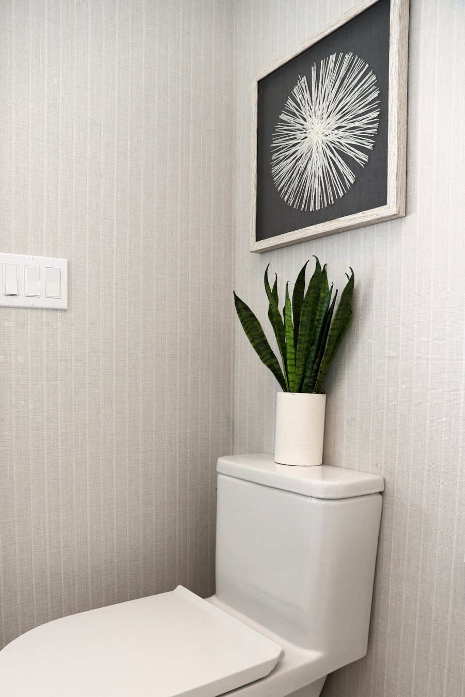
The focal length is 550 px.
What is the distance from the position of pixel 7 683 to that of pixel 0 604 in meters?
0.37

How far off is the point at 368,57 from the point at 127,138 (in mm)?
591

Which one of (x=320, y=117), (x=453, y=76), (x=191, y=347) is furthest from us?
(x=191, y=347)

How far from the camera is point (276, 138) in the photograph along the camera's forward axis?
53.7 inches

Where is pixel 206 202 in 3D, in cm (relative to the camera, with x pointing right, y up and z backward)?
(-7, 40, -149)

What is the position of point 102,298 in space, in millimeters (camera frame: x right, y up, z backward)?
(-313, 121, -1311)

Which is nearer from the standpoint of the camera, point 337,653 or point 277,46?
point 337,653

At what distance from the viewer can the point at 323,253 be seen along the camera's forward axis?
1247 mm

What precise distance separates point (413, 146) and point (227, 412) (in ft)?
2.69

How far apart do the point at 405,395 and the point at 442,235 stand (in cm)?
31

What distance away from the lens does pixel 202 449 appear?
1475mm

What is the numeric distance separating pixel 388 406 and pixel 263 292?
486mm

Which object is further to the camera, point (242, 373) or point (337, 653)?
point (242, 373)

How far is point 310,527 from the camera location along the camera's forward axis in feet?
3.35

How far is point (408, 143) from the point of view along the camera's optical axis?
1056 millimetres

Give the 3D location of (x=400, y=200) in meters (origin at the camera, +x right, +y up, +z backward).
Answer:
(0.32, 0.28, -1.04)

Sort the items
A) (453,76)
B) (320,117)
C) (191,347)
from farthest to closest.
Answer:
(191,347), (320,117), (453,76)

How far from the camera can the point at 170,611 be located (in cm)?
111

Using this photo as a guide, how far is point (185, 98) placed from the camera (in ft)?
4.74

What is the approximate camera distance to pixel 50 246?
124 cm

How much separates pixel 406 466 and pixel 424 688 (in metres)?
0.40

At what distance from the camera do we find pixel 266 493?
1124 millimetres

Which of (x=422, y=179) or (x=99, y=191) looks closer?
(x=422, y=179)
